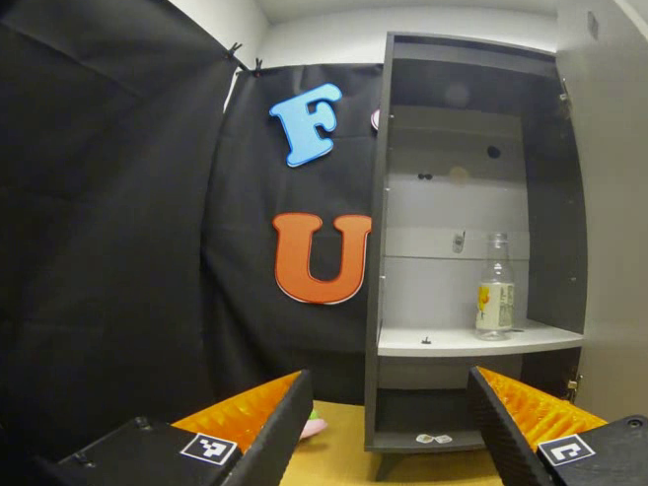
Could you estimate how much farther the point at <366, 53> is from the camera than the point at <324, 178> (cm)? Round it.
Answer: 50 cm
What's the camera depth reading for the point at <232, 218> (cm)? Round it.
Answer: 98 cm
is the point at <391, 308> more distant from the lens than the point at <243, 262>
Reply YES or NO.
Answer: NO
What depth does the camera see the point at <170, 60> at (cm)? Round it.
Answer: 74 cm
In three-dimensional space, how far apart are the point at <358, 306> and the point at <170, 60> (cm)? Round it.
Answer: 102 cm
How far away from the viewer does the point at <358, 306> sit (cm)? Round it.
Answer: 85 cm
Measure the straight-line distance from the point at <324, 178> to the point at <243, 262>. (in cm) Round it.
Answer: 39 cm
